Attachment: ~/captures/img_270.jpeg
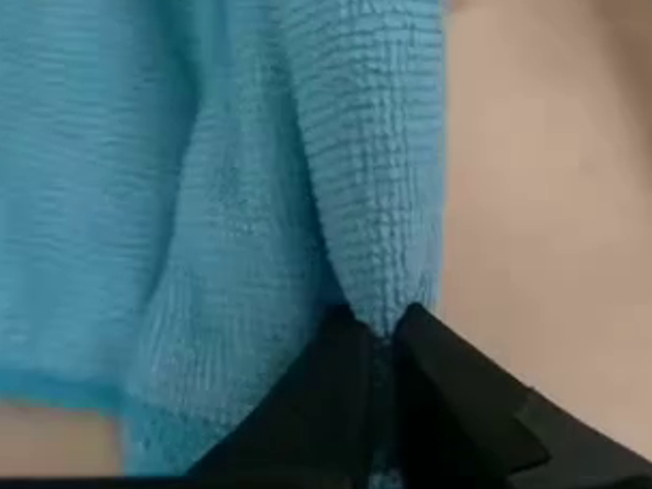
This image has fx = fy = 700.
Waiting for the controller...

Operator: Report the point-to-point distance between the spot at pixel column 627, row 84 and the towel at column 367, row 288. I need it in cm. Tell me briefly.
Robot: About 8.8 cm.
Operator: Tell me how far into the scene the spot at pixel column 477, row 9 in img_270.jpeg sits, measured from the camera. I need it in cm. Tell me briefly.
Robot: Roughly 14.3 cm.
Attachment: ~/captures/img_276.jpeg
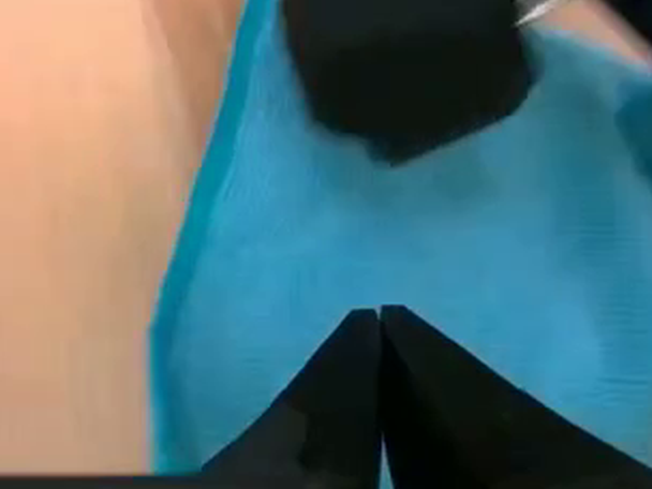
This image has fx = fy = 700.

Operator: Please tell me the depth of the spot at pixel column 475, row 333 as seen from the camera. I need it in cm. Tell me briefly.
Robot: That's 15.2 cm.
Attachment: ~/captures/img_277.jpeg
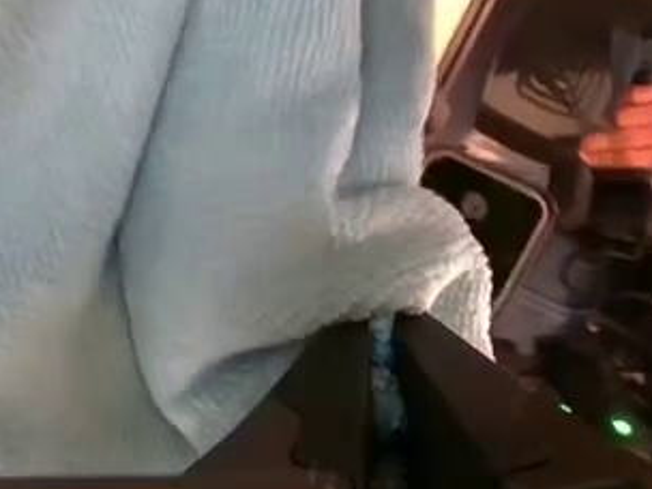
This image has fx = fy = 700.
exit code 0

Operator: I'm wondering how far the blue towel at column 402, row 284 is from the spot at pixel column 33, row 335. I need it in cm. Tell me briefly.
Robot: My estimate is 5.2 cm.
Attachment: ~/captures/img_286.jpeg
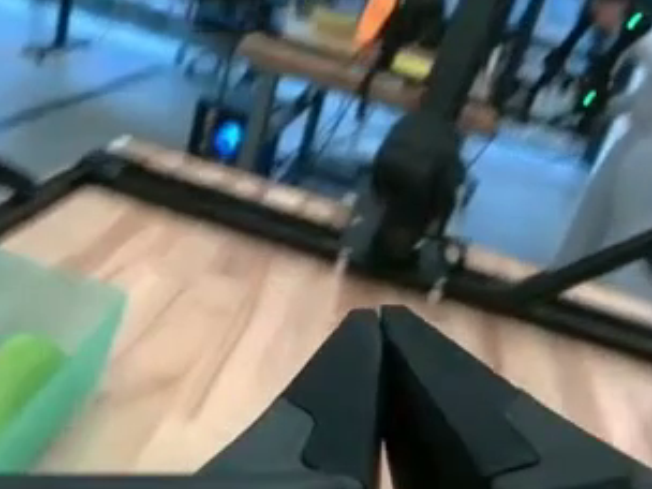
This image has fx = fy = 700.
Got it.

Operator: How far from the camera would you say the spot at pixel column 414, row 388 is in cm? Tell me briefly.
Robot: Close to 8.1 cm.
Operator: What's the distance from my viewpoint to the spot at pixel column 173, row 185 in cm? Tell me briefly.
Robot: Roughly 83.8 cm.
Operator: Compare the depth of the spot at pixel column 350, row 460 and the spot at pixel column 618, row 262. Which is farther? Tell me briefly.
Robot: The farther one is the spot at pixel column 618, row 262.
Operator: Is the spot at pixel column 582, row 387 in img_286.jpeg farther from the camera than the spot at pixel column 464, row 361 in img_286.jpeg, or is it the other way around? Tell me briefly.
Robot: The farther one is the spot at pixel column 582, row 387 in img_286.jpeg.
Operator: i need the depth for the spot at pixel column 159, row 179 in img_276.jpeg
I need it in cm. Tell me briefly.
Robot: Estimated at 15.4 cm.
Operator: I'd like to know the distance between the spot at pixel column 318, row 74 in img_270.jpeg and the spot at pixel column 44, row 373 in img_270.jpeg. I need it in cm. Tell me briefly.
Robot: It's about 6.3 cm.
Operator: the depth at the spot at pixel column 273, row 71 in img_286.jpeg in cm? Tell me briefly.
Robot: Its depth is about 212.2 cm.
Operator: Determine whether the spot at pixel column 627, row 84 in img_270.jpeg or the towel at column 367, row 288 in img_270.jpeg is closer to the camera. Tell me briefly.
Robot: Pretty sure it's the towel at column 367, row 288 in img_270.jpeg.
